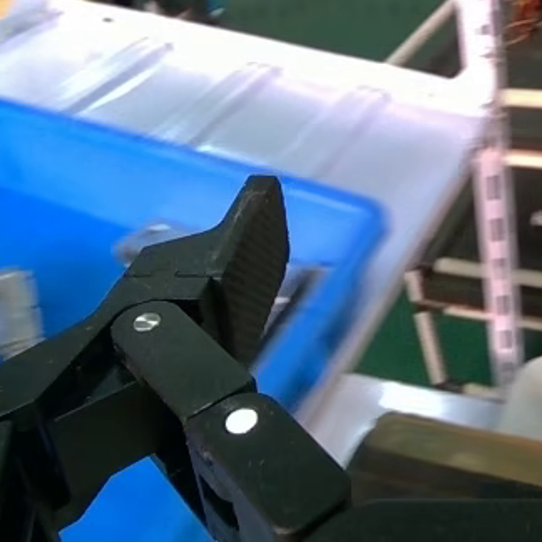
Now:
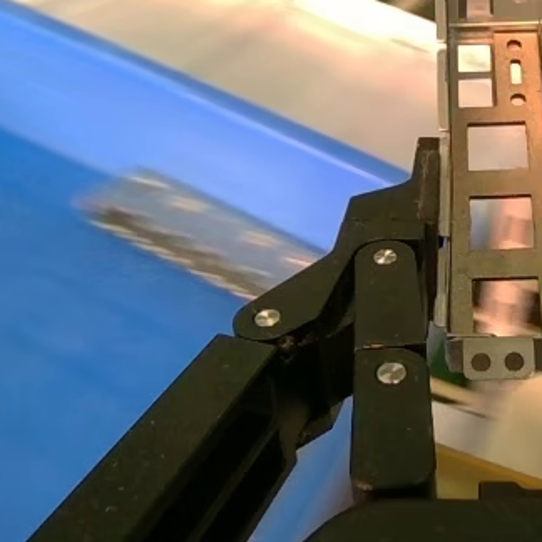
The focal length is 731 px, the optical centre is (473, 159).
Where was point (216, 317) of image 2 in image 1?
hidden
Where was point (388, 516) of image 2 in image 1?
on the gripper
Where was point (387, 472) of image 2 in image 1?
on the gripper
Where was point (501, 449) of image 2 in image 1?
[508, 421]
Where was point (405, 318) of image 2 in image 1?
on the gripper
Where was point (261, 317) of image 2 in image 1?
on the gripper
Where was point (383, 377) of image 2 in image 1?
on the gripper
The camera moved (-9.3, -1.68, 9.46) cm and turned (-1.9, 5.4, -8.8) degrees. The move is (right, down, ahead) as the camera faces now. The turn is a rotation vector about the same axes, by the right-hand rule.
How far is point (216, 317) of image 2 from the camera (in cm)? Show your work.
Same point in image 1: hidden, so can't triangulate
Estimated depth ≈ 31.3 cm
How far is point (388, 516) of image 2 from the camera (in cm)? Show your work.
Same point in image 1: it moves with the camera, so can't triangulate
Estimated depth ≈ 7.0 cm
